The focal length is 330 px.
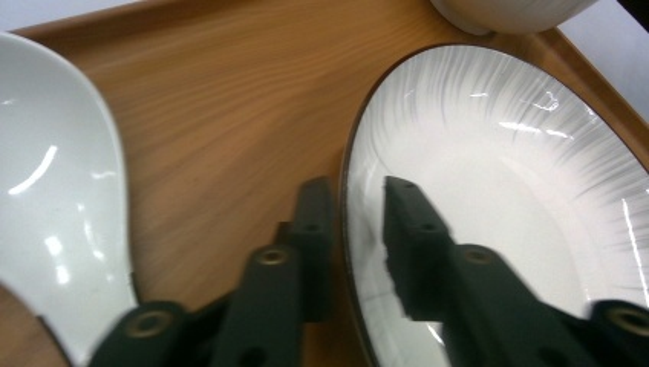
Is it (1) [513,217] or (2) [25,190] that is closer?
(2) [25,190]

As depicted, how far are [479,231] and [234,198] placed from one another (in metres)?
0.098

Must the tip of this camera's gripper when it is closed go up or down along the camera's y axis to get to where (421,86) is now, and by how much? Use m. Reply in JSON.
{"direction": "up", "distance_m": 0.047}

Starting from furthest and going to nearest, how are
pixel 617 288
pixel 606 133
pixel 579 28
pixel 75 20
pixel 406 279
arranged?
pixel 579 28
pixel 606 133
pixel 617 288
pixel 75 20
pixel 406 279

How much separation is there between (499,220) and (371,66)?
94 millimetres

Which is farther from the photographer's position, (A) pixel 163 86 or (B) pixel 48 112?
(A) pixel 163 86

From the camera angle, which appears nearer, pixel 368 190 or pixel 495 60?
pixel 368 190

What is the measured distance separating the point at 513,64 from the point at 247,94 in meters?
0.122

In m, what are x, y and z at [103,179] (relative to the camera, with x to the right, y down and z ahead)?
(-0.060, -0.001, 0.089)

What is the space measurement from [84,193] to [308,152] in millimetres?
73

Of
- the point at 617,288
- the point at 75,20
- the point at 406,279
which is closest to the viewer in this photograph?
the point at 406,279

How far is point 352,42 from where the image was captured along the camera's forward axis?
0.166m

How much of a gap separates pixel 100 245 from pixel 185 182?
0.030m

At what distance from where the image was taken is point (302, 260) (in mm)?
72

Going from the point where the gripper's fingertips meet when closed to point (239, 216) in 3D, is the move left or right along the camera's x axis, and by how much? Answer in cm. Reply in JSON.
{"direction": "left", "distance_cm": 3.8}

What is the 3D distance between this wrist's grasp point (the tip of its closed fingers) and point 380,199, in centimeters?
1.0

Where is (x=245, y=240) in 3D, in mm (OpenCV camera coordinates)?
(-26, 18, 107)

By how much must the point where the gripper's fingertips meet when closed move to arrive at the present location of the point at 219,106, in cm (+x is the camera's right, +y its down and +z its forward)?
(-4.8, -3.6, 0.9)

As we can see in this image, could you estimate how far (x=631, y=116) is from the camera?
0.760 ft

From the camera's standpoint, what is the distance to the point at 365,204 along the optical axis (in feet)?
0.360

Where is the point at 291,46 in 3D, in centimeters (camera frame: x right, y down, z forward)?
(-1.5, -6.1, 14.8)

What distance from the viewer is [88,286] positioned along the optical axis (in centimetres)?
8.1

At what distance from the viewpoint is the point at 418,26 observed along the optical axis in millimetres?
195

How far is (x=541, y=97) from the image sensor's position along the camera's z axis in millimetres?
165

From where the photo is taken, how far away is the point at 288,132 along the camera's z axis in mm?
130

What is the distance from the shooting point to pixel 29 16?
0.112 metres
